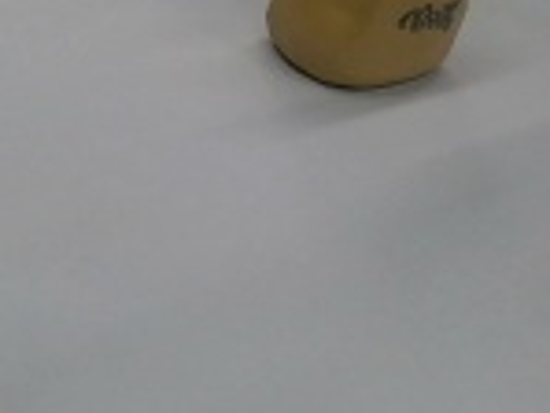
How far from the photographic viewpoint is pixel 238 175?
283 mm

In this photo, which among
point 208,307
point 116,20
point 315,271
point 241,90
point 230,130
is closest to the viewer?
point 208,307

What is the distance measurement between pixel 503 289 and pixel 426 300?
28 millimetres

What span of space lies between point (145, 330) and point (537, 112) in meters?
0.22

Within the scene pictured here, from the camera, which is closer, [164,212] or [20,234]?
[20,234]

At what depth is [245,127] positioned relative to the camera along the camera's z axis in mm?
310

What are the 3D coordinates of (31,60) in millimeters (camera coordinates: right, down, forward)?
(-101, -61, 322)

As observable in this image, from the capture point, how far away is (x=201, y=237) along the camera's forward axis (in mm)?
251

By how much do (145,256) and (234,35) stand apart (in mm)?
169

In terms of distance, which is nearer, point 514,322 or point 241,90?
point 514,322

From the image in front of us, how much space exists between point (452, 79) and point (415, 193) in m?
0.10

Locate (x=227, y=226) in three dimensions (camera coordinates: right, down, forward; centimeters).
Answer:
(-1.6, 0.7, 25.7)

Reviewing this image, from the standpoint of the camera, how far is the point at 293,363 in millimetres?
215

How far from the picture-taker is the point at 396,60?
1.125 ft

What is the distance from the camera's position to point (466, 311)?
0.25m

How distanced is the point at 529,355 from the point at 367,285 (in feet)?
0.16

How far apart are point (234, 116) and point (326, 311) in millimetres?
109

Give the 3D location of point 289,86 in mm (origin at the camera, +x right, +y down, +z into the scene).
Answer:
(5, -50, 343)

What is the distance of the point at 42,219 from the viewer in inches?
9.55

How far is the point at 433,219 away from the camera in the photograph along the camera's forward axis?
0.925 ft

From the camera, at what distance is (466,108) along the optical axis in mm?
353

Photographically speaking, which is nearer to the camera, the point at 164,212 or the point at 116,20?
the point at 164,212

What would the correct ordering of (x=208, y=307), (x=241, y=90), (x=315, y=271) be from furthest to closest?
1. (x=241, y=90)
2. (x=315, y=271)
3. (x=208, y=307)
